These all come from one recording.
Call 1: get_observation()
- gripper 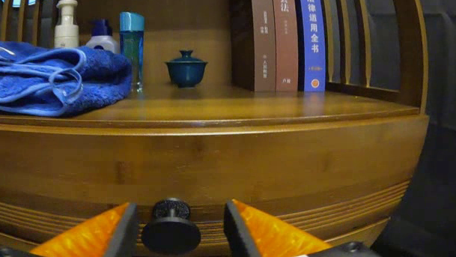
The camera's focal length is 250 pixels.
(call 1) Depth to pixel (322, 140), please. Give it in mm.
184 millimeters.
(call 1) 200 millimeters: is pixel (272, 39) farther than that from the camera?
Yes.
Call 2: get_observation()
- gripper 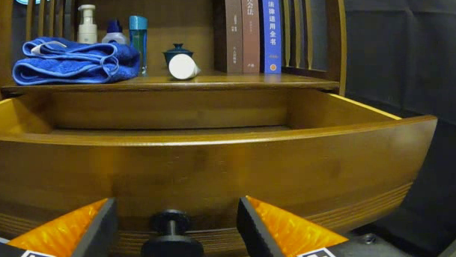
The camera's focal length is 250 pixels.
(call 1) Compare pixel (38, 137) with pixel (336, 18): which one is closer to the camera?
Pixel (38, 137).
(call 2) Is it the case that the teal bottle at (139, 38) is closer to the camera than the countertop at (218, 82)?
No.
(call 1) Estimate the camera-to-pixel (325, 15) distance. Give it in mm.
359 millimeters.
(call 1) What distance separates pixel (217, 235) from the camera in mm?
179 millimeters.
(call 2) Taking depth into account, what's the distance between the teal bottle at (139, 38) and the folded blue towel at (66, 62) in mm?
224 millimeters.
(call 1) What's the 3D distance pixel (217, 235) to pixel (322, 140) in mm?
116 millimeters.
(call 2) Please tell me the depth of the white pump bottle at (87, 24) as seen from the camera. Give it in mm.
426 millimeters.
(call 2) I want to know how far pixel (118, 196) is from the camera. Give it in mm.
137 millimeters.
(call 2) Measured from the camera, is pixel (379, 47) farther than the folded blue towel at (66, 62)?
Yes.
